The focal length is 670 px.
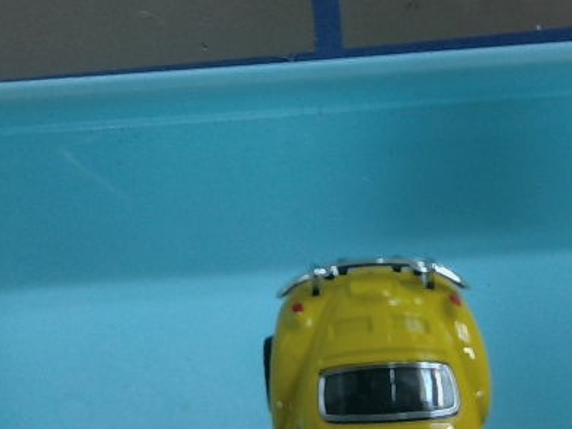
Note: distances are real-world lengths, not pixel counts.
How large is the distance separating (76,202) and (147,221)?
0.090 feet

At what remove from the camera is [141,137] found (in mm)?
255

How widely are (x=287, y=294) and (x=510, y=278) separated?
0.437 ft

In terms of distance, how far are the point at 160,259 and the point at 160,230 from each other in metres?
0.011

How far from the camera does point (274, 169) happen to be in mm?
253

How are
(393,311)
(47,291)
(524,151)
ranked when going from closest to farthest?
(393,311)
(524,151)
(47,291)

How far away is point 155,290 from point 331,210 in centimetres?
7.5

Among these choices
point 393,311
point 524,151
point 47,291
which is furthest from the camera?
point 47,291

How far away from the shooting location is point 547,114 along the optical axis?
24.5 cm

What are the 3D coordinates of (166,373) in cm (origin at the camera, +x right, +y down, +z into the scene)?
(-4.7, 6.3, 27.0)

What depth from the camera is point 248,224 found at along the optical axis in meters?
0.257

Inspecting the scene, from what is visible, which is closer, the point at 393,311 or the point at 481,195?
the point at 393,311

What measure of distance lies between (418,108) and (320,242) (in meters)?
0.062

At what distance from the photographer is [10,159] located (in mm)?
259

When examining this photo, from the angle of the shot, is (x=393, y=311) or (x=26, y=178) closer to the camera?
(x=393, y=311)

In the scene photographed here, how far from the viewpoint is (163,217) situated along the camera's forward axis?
0.850ft

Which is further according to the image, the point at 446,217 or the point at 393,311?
the point at 446,217

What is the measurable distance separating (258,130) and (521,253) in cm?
11.1

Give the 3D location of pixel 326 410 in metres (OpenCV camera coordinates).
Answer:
(0.008, 0.038, 0.128)

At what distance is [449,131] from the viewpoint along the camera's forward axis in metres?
0.248

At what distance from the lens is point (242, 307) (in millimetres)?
263

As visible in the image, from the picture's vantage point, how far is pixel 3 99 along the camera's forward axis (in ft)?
0.537

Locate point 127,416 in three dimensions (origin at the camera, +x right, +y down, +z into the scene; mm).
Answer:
(-64, 82, 274)
